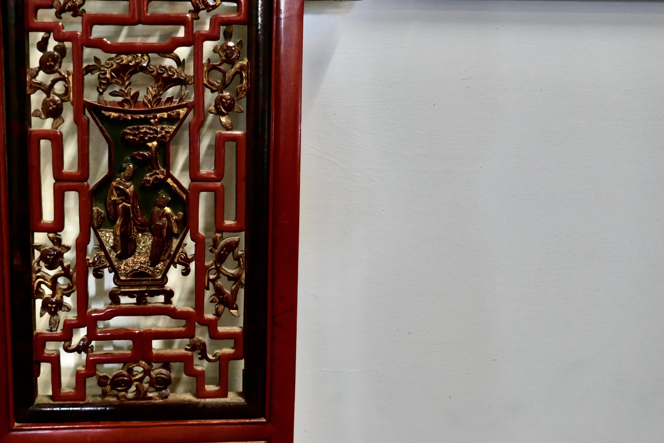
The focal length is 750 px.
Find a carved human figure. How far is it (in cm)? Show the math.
Position in the image: (124, 212)
Endpoints: (125, 160), (126, 258)
Apparent span = √((126 − 125)² + (258 − 160)²) = 98 px
Real span ≈ 9.4 cm
Distance = focal length × real span ÷ apparent span = 750 × 9.4 ÷ 98 = 71.9 cm
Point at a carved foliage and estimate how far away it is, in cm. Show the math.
Position in the image: (132, 67)
Endpoints: (83, 73), (192, 82)
Apparent span = √((192 − 83)² + (82 − 73)²) = 109 px
Real span ≈ 10.4 cm
Distance = focal length × real span ÷ apparent span = 750 × 10.4 ÷ 109 = 71.6 cm
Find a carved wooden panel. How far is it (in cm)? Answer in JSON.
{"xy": [137, 172], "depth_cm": 72.5}
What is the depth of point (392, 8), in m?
0.767
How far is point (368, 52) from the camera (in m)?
0.770
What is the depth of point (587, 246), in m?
0.808
